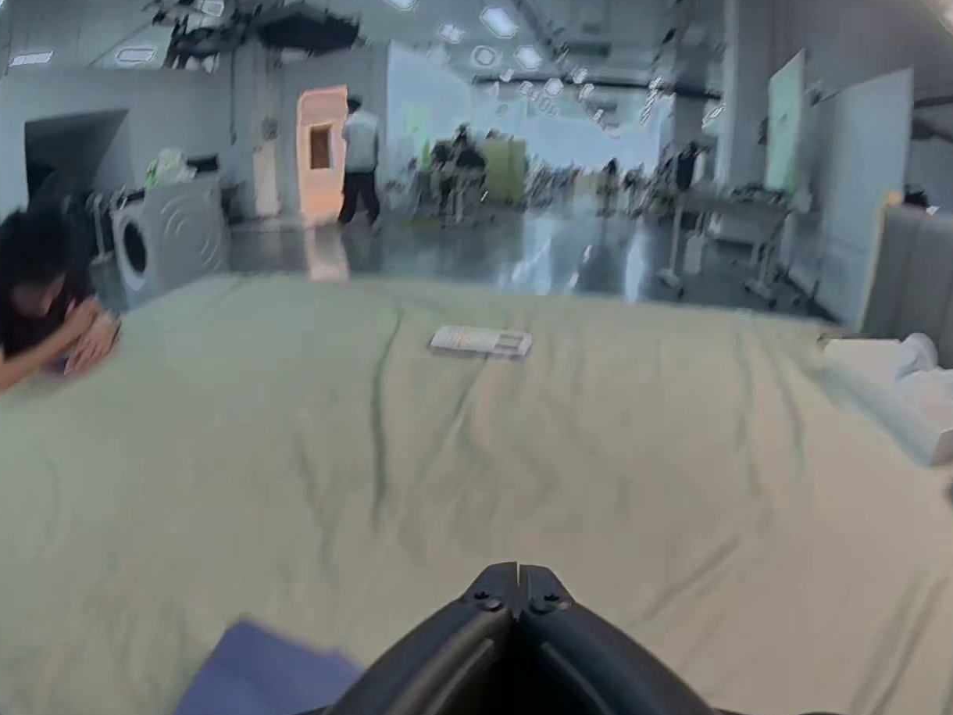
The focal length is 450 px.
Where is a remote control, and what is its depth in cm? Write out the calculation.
Location: (481, 340)
Opposite edges: (432, 337), (530, 346)
Size in the image = √((530 − 432)² + (346 − 337)²) = 98 px
True size ≈ 16.4 cm
Distance from the camera = focal length × true size ÷ size in the image = 450 × 16.4 ÷ 98 = 75.3 cm
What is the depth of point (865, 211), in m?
2.203
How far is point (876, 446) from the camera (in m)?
0.478
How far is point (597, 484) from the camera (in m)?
0.427
